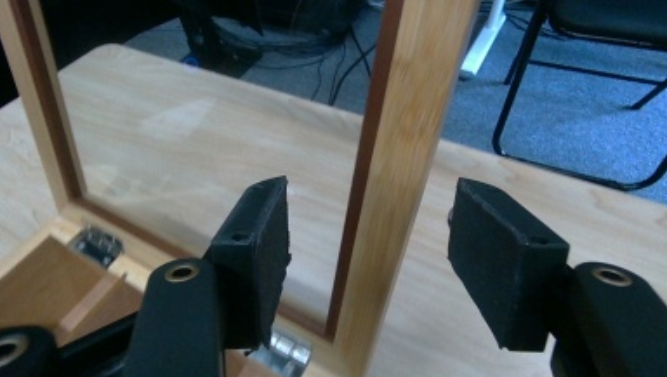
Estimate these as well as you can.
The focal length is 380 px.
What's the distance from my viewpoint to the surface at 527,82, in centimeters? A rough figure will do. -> 136 centimeters
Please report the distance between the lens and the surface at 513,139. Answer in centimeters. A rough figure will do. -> 119 centimeters
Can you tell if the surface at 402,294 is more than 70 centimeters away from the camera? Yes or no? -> No
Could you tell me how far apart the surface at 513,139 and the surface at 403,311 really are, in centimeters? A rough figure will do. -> 108 centimeters
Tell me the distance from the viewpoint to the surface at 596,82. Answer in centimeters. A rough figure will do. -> 134 centimeters
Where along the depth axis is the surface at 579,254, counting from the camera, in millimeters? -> 295 millimeters
